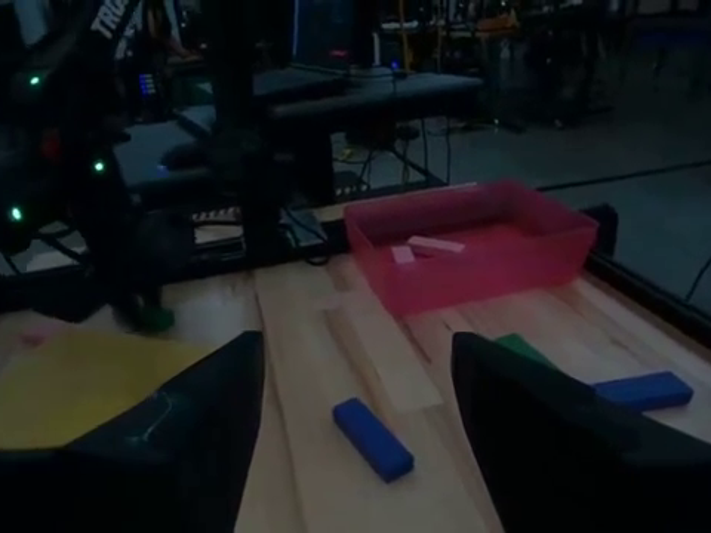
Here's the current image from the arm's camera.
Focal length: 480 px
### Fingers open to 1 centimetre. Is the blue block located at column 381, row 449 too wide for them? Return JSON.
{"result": true}

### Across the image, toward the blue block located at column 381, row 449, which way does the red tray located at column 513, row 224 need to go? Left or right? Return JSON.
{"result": "left"}

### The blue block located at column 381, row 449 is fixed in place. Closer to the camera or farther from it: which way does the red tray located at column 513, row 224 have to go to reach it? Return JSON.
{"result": "closer"}

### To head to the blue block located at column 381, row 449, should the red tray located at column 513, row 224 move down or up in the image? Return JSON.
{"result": "down"}

